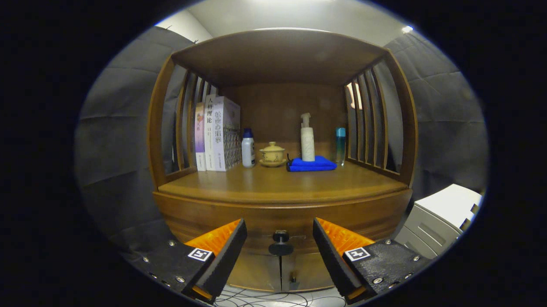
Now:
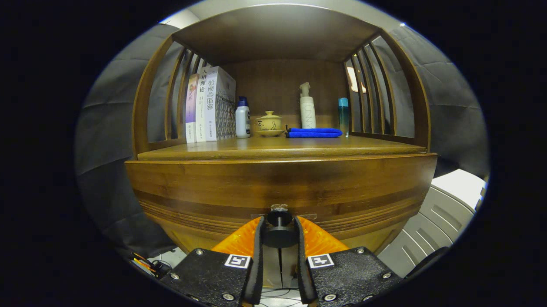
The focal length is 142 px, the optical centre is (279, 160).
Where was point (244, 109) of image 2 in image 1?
[249, 141]
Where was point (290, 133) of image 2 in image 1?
[290, 167]
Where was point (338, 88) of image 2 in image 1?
[337, 113]
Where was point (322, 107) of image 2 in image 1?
[321, 134]
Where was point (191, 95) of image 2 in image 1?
[199, 125]
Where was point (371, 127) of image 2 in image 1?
[364, 156]
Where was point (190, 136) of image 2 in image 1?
[201, 165]
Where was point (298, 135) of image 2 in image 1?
[298, 169]
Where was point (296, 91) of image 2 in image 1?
[298, 119]
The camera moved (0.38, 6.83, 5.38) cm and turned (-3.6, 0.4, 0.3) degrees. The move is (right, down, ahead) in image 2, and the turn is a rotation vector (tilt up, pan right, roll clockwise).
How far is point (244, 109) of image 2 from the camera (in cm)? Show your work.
Match in image 1: (249, 141)
Lens distortion: too large to triangulate
Depth by eye ≈ 36.9 cm
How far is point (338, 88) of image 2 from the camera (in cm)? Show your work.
Match in image 1: (337, 113)
Lens distortion: too large to triangulate
Depth by eye ≈ 45.2 cm
